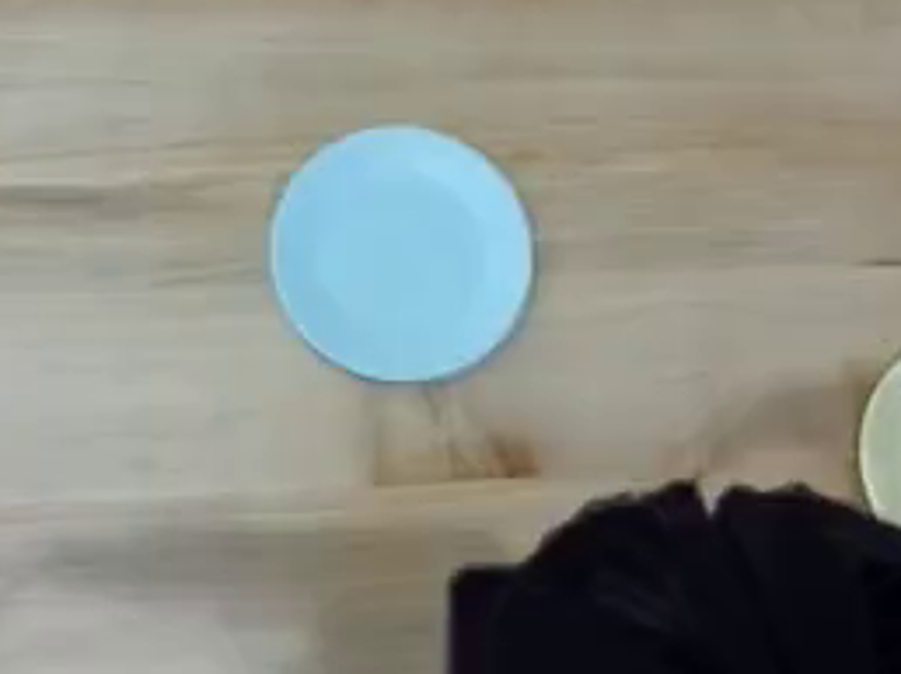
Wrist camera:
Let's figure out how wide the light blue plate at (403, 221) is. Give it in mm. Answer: Roughly 115 millimeters.
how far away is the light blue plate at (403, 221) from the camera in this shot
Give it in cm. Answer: Maybe 56.0 centimeters.
